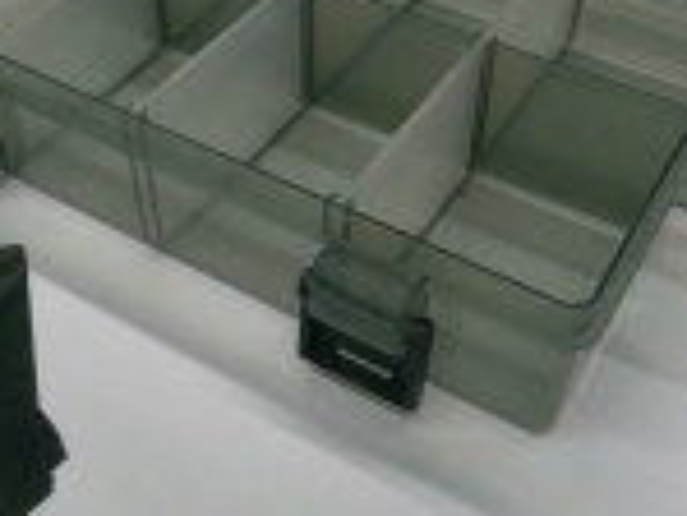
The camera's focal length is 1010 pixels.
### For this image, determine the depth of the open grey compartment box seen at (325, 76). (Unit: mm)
256

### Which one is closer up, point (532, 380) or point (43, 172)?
point (532, 380)

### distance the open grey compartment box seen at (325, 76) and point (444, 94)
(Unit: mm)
54

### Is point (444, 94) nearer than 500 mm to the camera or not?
yep

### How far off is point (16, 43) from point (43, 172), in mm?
31

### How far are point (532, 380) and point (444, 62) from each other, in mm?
82

